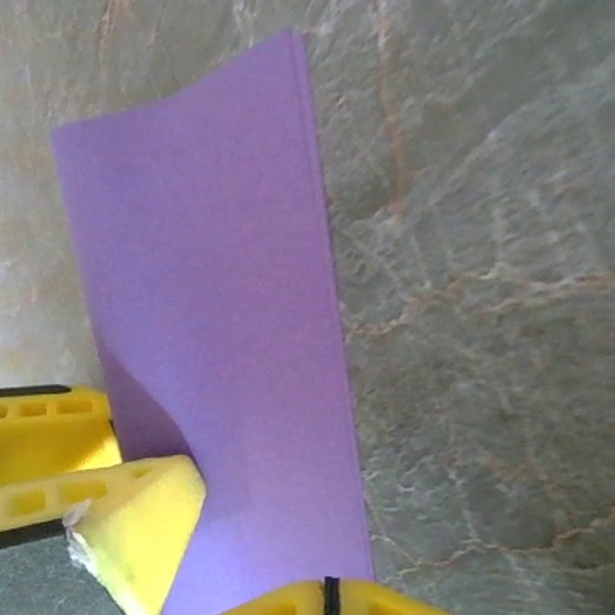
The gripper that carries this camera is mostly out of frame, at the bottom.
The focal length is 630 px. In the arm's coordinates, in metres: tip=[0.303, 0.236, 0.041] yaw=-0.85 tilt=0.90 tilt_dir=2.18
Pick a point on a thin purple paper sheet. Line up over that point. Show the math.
Thin purple paper sheet: at (194, 192)
Spot straight below the gripper: (449, 547)
Error right in the image ≈ -0.076 m
Error up in the image ≈ 0.055 m
Image right, in the arm's axes = (cos(yaw), sin(yaw)) = (cos(-0.85), sin(-0.85)) = (0.660, -0.751)
Image up, in the arm's axes = (-sin(yaw), cos(yaw)) = (0.751, 0.660)
Move = error right × image right + error up × image up = -0.076 × (0.660, -0.751) + 0.055 × (0.751, 0.660) = (-0.009, 0.093) m
Goal = tip + move = (0.303, 0.236) + (-0.009, 0.093) = (0.294, 0.329) m
Distance to move = √((-0.009)² + 0.093²) = 0.093 m
Lined up to begin with (within 0.02 m)? 0.093 ≥ 0.02, so no
